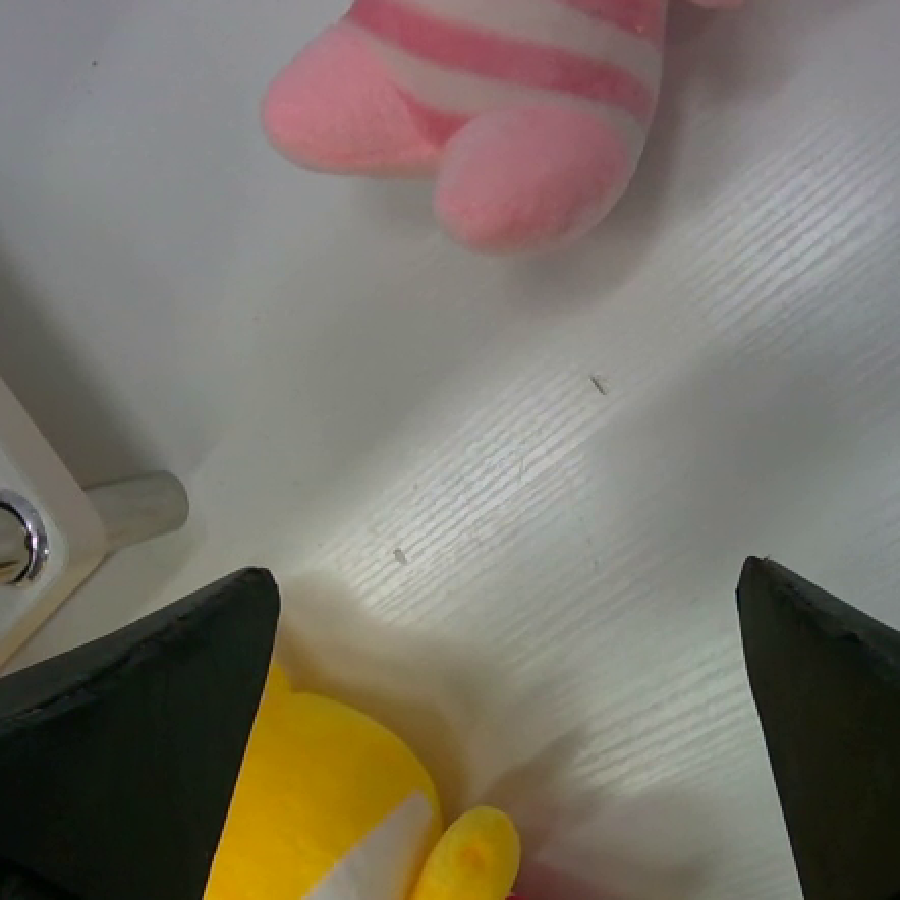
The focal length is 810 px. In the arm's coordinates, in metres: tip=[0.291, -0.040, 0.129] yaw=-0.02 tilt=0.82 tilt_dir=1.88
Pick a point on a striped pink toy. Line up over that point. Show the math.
Striped pink toy: at (499, 90)
Going straight down, the gripper lands at: (631, 501)
Gap right in the image ≈ -0.015 m
Gap up in the image ≈ 0.103 m
Image right, in the arm's axes = (cos(yaw), sin(yaw)) = (cos(-0.02), sin(-0.02)) = (1.000, -0.020)
Image up, in the arm's axes = (-sin(yaw), cos(yaw)) = (0.020, 1.000)
Move = gap right × image right + gap up × image up = -0.015 × (1.000, -0.020) + 0.103 × (0.020, 1.000) = (-0.013, 0.103) m
Goal = tip + move = (0.291, -0.040) + (-0.013, 0.103) = (0.278, 0.063) m
Length of the move = √((-0.013)² + 0.103²) = 0.104 m
Already lined up (within 0.02 m)? 0.104 ≥ 0.02, so no
